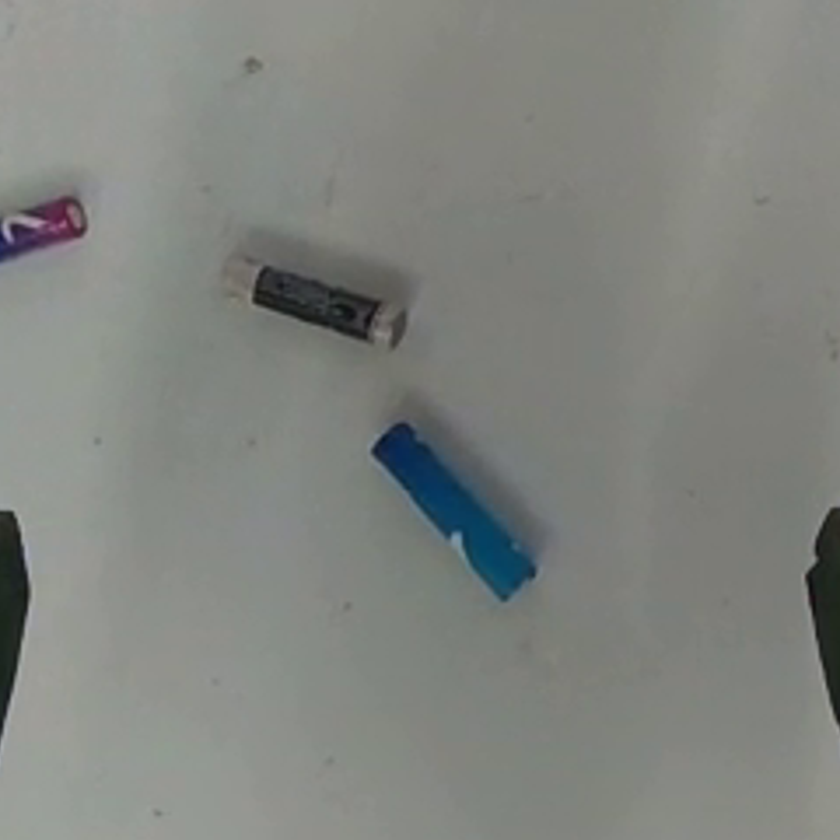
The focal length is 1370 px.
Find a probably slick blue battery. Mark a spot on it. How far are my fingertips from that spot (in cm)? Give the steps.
Where the fingertips would meet: at (413, 541), depth ≈ 14.9 cm
Probably slick blue battery: at (453, 509), depth ≈ 28.5 cm
Forward = object depth − fingertip depth = 28.5 − 14.9 = 13.6 cm
Right of the fingertips ≈ 0.7 cm
Down from the fingertips ≈ 0.9 cm
Total distance = √(forward² + right² + down²) = √(13.6² + 0.7² + 0.9²) = 13.6 cm
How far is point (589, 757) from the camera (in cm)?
27.9
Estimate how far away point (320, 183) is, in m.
0.308
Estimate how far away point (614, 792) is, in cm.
27.7
